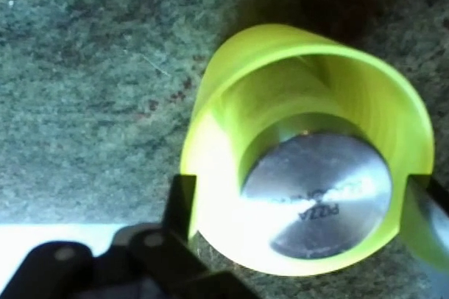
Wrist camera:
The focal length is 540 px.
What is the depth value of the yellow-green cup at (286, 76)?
18.7 centimetres

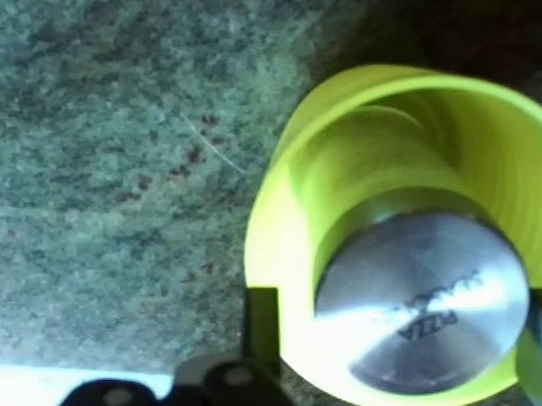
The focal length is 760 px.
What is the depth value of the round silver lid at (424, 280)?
15.1 centimetres

